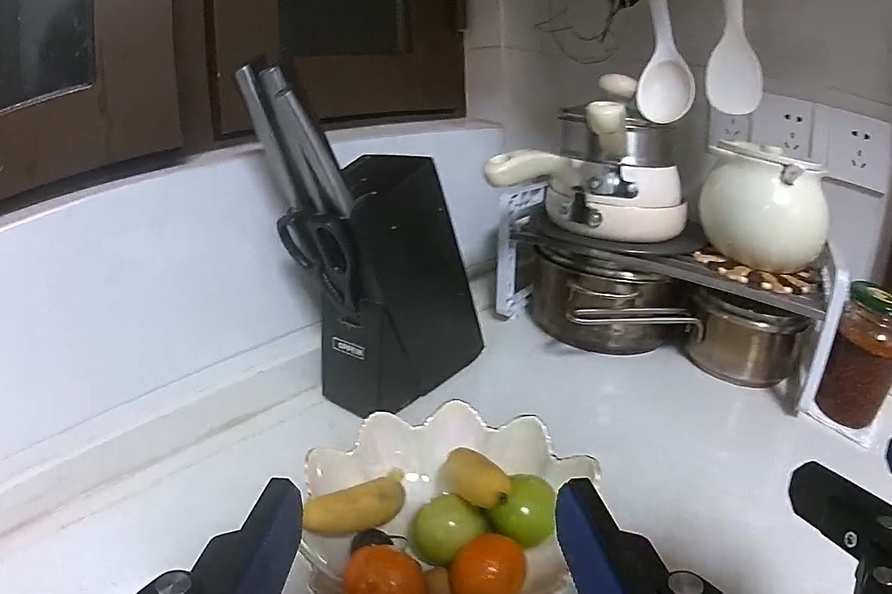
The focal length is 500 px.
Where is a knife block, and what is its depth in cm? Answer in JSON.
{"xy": [414, 329], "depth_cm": 46.1}
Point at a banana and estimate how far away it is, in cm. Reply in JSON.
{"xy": [473, 476], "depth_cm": 30.9}
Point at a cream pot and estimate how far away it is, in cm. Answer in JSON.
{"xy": [762, 201], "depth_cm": 41.0}
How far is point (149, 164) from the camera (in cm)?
36.6
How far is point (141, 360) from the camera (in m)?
0.40
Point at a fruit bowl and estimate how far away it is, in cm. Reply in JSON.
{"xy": [386, 443], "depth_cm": 36.9}
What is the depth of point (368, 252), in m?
0.38
